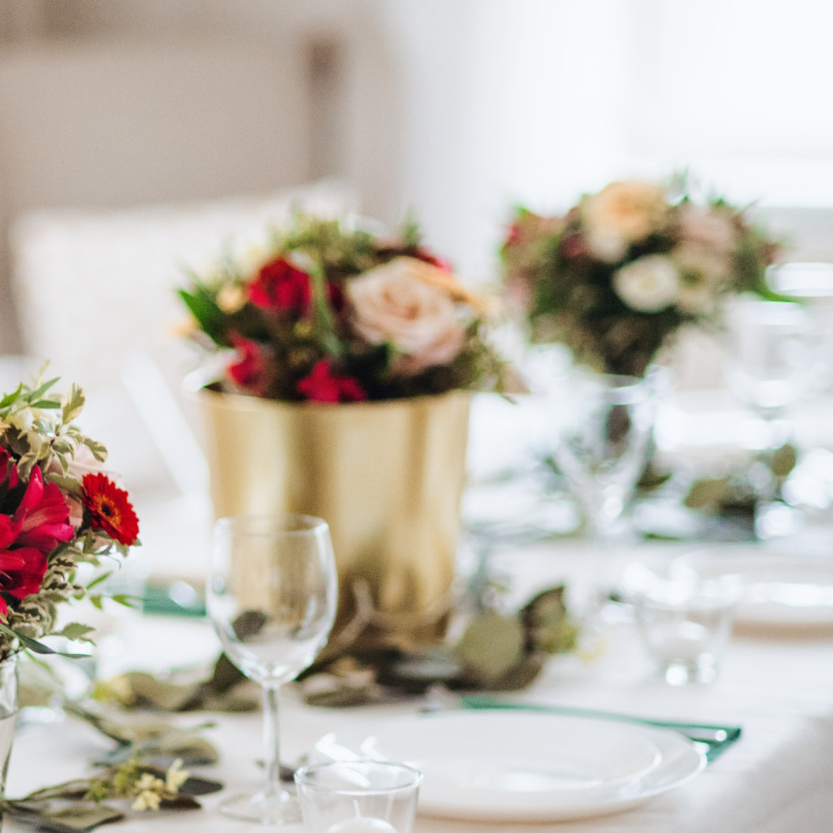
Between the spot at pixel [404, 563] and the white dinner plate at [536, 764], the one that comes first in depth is the white dinner plate at [536, 764].
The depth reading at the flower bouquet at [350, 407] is 1.91 meters.
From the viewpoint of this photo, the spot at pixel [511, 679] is 1.88 meters away.
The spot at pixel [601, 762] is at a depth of 1.67 meters.
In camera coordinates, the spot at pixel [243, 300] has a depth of 1.97 meters.
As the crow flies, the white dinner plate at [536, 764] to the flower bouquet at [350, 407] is 0.35 meters.
